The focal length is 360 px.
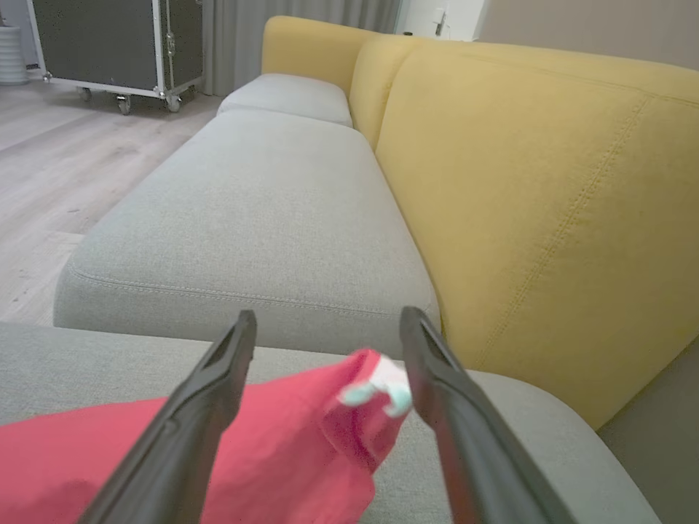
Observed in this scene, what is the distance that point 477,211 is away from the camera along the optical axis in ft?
1.79

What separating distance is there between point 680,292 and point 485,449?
0.52 meters

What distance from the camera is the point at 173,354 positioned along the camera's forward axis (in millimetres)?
323

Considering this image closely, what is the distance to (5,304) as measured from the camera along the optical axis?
762 mm

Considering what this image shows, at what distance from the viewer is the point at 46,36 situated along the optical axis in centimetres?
188.7

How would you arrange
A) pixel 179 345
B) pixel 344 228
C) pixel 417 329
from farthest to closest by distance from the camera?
pixel 344 228 → pixel 179 345 → pixel 417 329

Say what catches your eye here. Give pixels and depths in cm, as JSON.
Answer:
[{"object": "yellow backrest", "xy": [585, 181], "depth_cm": 39.1}]

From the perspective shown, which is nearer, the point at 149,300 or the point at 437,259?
the point at 149,300

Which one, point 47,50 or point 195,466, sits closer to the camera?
point 195,466

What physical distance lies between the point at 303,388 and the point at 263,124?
105.2cm

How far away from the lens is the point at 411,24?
96.16 inches

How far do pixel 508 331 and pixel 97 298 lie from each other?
0.53 m

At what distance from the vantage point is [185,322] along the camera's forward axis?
1.470 feet

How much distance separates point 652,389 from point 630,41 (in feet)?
2.13

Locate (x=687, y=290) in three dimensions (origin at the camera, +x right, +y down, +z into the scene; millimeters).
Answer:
(396, 33, 435)

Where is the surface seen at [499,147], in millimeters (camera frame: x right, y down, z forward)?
(206, -158, 526)

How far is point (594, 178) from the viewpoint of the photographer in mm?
386

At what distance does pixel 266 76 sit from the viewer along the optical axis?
7.121 feet
